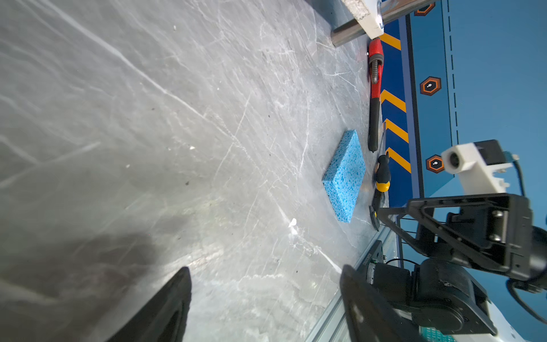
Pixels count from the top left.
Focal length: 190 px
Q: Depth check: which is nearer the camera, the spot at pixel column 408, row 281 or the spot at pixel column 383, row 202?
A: the spot at pixel column 408, row 281
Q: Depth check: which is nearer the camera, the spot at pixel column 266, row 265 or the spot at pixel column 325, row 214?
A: the spot at pixel column 266, row 265
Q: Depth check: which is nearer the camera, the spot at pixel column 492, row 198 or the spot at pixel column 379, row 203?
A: the spot at pixel column 492, row 198
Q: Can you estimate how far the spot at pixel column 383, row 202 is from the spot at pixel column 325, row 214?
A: 9.9 in
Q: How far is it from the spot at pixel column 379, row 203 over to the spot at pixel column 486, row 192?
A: 7.2 in
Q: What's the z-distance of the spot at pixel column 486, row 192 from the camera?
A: 9.2 in
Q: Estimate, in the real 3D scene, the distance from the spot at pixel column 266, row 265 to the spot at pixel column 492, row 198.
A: 9.1 in
